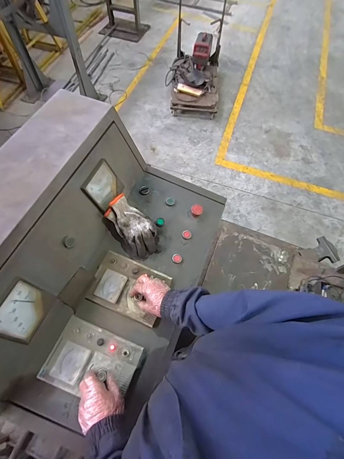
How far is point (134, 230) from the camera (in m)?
0.699
